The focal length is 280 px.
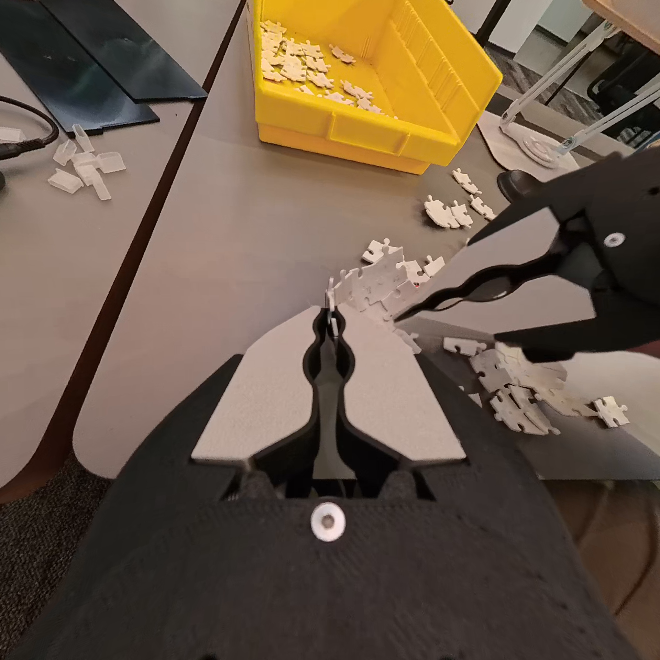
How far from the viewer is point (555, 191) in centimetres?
14.1

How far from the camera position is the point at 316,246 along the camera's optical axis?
22.8 cm

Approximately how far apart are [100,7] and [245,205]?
306 millimetres

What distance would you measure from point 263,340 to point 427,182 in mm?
319

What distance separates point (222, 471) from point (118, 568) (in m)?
0.02

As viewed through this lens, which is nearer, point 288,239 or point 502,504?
point 502,504

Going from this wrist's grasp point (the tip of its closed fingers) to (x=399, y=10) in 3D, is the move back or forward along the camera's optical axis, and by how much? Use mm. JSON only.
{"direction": "forward", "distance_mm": 225}

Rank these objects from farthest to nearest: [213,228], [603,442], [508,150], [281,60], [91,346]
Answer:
[508,150]
[281,60]
[603,442]
[213,228]
[91,346]

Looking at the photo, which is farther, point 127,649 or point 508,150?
point 508,150

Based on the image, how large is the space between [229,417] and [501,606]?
6.3 cm

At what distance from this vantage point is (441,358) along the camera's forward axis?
217 millimetres

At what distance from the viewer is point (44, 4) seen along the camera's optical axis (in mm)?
267

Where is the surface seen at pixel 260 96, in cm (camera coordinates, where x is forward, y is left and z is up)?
(21.5, 5.4, 18.1)

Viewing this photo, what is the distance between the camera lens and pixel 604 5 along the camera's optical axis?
28.9 centimetres

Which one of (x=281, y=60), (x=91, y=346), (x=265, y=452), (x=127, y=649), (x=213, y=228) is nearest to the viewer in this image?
(x=127, y=649)

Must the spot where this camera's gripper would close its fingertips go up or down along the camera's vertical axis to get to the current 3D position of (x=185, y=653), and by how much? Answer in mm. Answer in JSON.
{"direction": "down", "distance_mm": 53}

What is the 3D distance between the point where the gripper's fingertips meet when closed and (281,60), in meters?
0.37

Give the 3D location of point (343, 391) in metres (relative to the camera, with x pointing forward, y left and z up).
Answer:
(0.080, -0.004, -0.018)

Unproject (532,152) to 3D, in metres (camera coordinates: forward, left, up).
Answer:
(0.451, -0.331, 0.290)

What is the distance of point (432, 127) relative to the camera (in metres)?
0.31

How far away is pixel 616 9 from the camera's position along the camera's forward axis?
0.29m

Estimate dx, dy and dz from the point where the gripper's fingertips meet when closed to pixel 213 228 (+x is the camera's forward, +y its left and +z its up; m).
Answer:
(0.063, 0.087, 0.065)

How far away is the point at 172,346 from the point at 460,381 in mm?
200

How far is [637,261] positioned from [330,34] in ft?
1.63

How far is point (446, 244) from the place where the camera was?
0.934 ft

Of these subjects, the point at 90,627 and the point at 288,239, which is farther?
the point at 288,239

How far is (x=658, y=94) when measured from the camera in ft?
1.26
